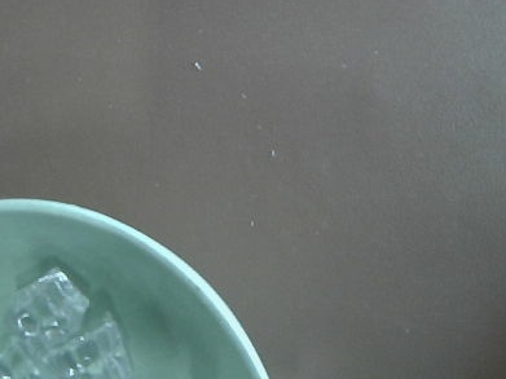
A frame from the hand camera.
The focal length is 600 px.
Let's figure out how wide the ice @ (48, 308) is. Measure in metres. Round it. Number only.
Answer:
0.02
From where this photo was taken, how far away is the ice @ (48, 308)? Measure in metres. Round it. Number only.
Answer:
0.19
